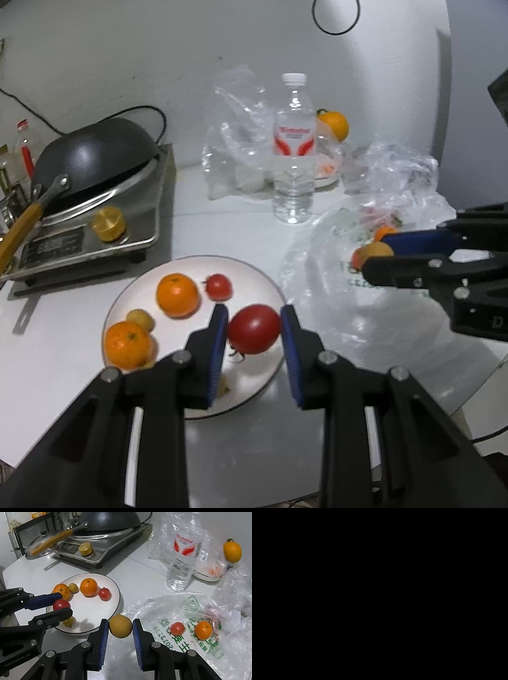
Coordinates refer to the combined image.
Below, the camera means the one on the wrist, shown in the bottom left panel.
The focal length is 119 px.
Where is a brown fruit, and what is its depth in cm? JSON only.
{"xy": [120, 626], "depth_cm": 11.3}
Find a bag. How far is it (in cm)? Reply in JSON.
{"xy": [189, 640], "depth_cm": 20.2}
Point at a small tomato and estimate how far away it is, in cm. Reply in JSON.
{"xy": [177, 628], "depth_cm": 20.1}
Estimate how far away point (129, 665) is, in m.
0.177
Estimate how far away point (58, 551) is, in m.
0.377
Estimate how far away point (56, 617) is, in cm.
12.8
